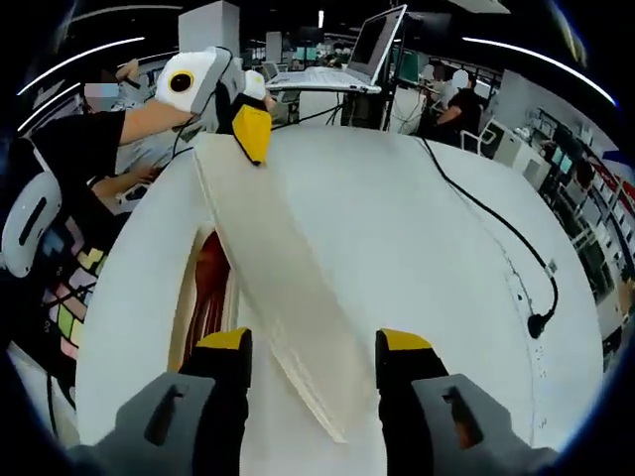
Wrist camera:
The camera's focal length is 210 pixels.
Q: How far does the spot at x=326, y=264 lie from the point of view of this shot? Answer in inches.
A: 8.2 inches.
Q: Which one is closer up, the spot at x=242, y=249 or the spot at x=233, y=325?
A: The spot at x=242, y=249.
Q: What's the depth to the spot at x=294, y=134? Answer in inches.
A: 16.6 inches.
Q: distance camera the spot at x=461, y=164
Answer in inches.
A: 16.6 inches.
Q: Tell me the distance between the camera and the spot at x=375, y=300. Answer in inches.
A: 7.3 inches.
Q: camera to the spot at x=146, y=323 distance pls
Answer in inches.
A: 5.7 inches.
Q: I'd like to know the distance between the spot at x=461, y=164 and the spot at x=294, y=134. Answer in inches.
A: 16.8 inches.
